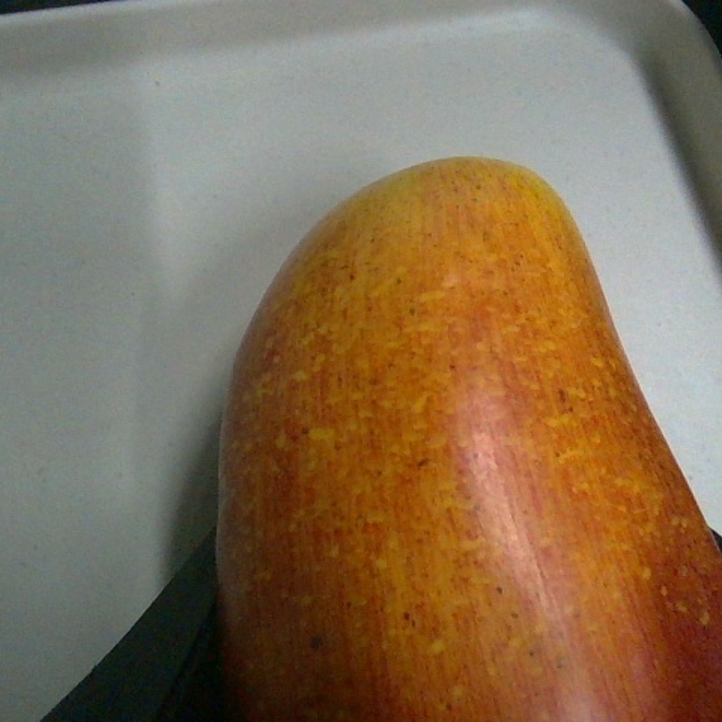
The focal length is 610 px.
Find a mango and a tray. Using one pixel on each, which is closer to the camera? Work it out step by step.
Mango: at (456, 453), depth ≈ 5.8 cm
Tray: at (50, 226), depth ≈ 12.0 cm
Compare the depths: 5.8 < 12.0
Closer to the camera: mango
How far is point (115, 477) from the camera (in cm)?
10.8
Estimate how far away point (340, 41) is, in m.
0.134
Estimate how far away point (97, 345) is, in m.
0.115
